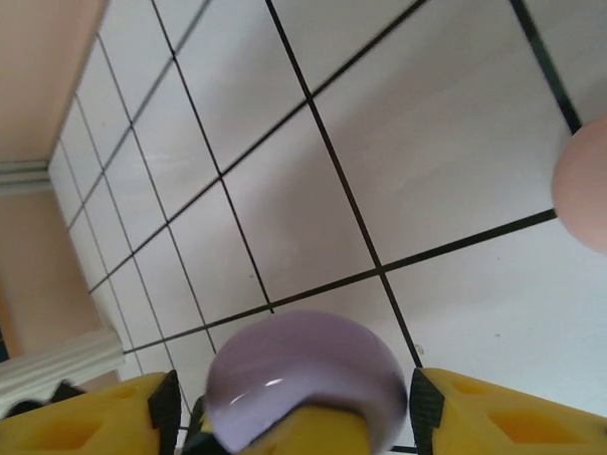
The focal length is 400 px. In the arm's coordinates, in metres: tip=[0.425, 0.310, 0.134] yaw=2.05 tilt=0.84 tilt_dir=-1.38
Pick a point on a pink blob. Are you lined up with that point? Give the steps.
Pink blob: at (585, 196)
Going straight down, the gripper lands at: (293, 391)
Offset right in the picture ≈ 0.032 m
Offset up in the picture ≈ 0.040 m
Picture right, in the arm's axes = (cos(yaw), sin(yaw)) = (cos(2.05), sin(2.05)) = (-0.461, 0.887)
Picture up, in the arm's axes = (-sin(yaw), cos(yaw)) = (-0.887, -0.461)
Move = offset right × picture right + offset up × picture up = 0.032 × (-0.461, 0.887) + 0.040 × (-0.887, -0.461) = (-0.050, 0.010) m
New position = tip + move = (0.425, 0.310) + (-0.050, 0.010) = (0.375, 0.320) m
Distance to move = √((-0.050)² + 0.010²) = 0.051 m
Lined up (within 0.02 m)? 0.051 ≥ 0.02, so no
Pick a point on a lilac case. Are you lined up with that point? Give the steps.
Lilac case: at (305, 382)
Going straight down, the gripper lands at: (293, 391)
Offset right in the picture ≈ 0.010 m
Offset up in the picture ≈ 0.011 m
Picture right, in the arm's axes = (cos(yaw), sin(yaw)) = (cos(2.05), sin(2.05)) = (-0.461, 0.887)
Picture up, in the arm's axes = (-sin(yaw), cos(yaw)) = (-0.887, -0.461)
Move = offset right × picture right + offset up × picture up = 0.010 × (-0.461, 0.887) + 0.011 × (-0.887, -0.461) = (-0.014, 0.004) m
New position = tip + move = (0.425, 0.310) + (-0.014, 0.004) = (0.411, 0.314) m
Distance to move = √((-0.014)² + 0.004²) = 0.015 m
Lined up (within 0.02 m)? 0.015 < 0.02, so yes
